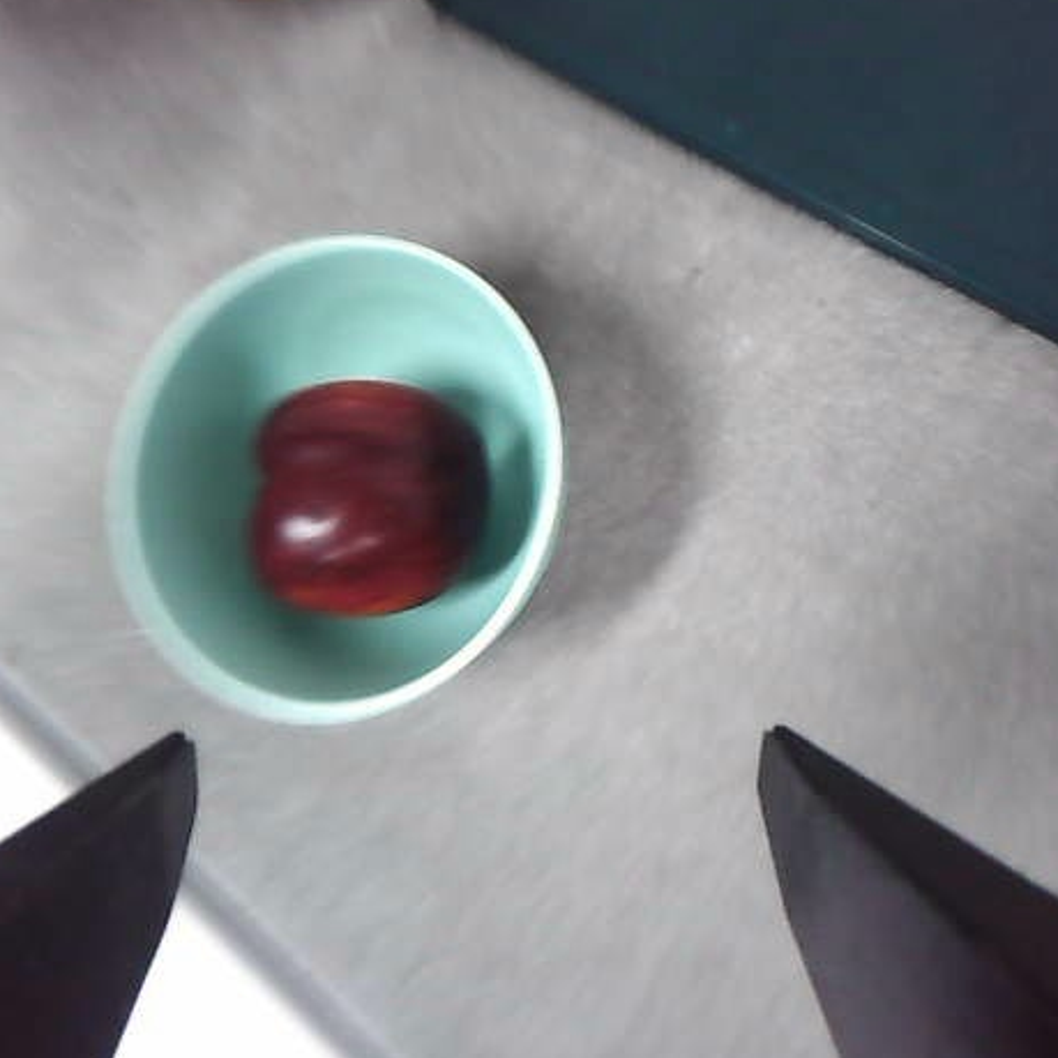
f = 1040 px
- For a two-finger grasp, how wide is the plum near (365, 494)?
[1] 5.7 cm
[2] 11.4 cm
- [1]
